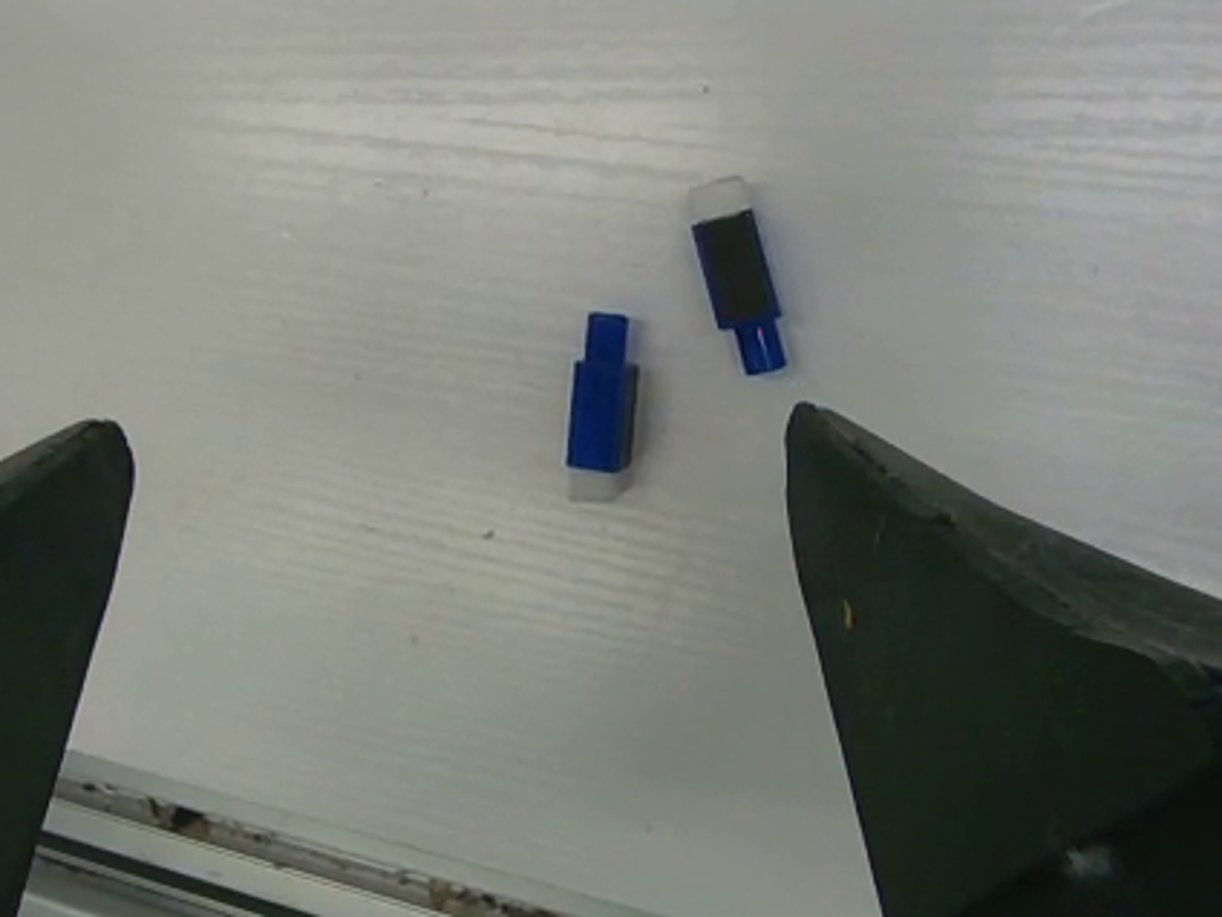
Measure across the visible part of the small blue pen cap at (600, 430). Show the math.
Actual span ≈ 4.1 cm
Edges: (595, 496), (611, 315)
Apparent span = √((611 − 595)² + (496 − 315)²) = 182 px
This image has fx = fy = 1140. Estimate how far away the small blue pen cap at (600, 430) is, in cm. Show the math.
Distance from the camera = focal length × actual span / apparent span = 1140 × 4.1 / 182 = 25.7 cm
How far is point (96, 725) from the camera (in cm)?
29.9
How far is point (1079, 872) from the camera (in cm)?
7.5
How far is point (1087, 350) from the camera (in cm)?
21.7
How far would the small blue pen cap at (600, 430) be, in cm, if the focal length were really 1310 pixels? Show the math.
Distance from the camera = focal length × actual span / apparent span = 1310 × 4.1 / 182 = 29.5 cm
